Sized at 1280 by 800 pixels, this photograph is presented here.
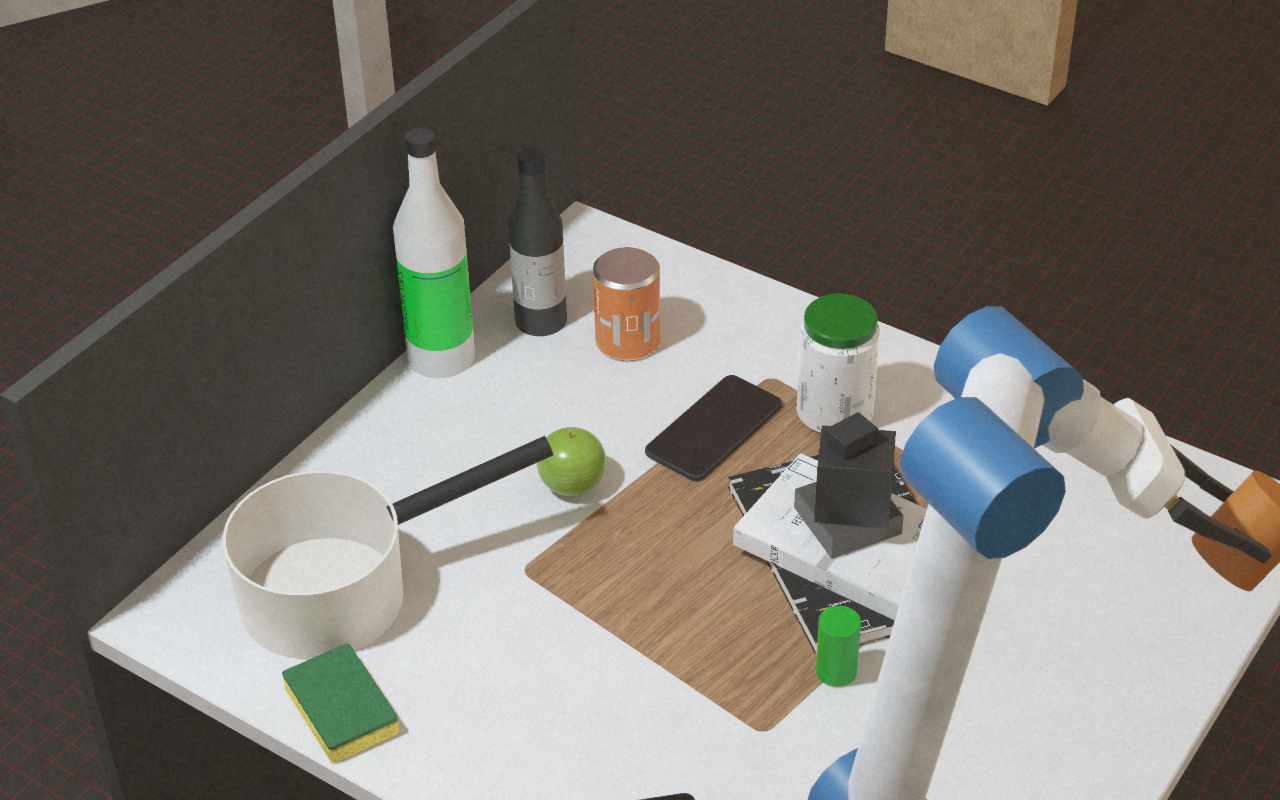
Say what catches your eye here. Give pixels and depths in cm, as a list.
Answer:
- sponge (340, 702): 207.0 cm
- box (855, 484): 213.3 cm

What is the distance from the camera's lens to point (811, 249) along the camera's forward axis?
13.579ft

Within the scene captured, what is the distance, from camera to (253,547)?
87.17 inches

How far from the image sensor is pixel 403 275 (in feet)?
7.774

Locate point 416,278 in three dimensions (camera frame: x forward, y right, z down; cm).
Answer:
(235.8, -24.0, -13.0)

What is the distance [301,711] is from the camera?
2082mm

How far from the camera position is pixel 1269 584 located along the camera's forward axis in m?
2.201

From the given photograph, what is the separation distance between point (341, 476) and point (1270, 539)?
0.910 metres

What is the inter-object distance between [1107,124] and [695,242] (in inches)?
36.05

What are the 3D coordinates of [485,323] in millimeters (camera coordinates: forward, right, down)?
(2520, -177, -88)

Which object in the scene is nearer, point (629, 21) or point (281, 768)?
point (281, 768)

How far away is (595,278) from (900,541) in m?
0.467

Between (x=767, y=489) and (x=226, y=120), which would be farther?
(x=226, y=120)

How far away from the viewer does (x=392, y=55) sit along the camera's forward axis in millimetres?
4651

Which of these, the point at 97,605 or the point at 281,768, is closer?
the point at 97,605

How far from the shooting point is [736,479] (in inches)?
90.48

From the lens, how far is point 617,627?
2.168 m

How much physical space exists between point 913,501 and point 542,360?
46.5 cm
